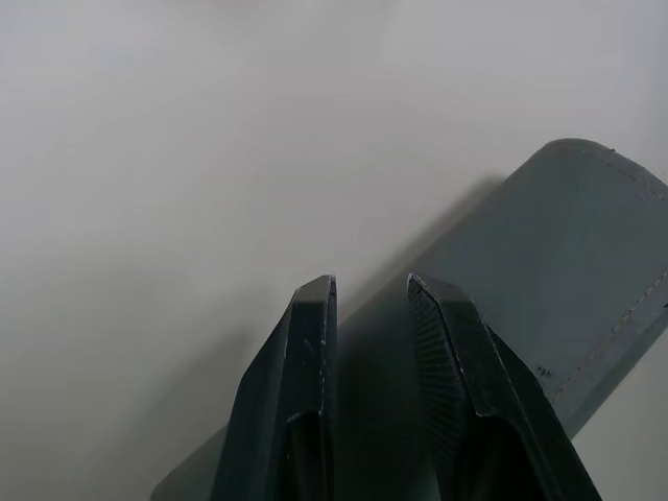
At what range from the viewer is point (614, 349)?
10.1 centimetres

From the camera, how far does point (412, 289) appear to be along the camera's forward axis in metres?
0.096

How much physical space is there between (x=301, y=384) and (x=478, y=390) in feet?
0.087

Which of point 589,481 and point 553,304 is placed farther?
point 553,304

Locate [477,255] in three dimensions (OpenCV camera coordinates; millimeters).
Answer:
(40, 1, 115)

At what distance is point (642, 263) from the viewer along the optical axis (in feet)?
0.364

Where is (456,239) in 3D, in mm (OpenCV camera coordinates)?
(35, -4, 120)

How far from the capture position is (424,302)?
8.5cm

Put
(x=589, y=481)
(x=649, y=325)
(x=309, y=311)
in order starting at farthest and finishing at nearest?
(x=649, y=325) > (x=309, y=311) > (x=589, y=481)

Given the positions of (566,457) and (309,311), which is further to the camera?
(309,311)

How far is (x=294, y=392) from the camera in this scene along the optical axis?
0.201ft

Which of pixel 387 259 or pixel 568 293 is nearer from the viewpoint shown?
pixel 568 293

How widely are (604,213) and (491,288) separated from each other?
4.5cm

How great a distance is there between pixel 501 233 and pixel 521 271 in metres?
0.013

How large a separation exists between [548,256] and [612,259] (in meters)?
0.017

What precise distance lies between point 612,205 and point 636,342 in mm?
42

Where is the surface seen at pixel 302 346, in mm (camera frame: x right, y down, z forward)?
(-5, 16, 69)

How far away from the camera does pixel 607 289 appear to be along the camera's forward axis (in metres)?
0.108

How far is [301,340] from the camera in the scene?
0.229ft

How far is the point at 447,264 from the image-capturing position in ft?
0.375

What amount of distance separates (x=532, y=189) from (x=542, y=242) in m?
0.020

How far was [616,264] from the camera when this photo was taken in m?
0.111

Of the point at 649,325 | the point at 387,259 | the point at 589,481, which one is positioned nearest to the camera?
the point at 589,481
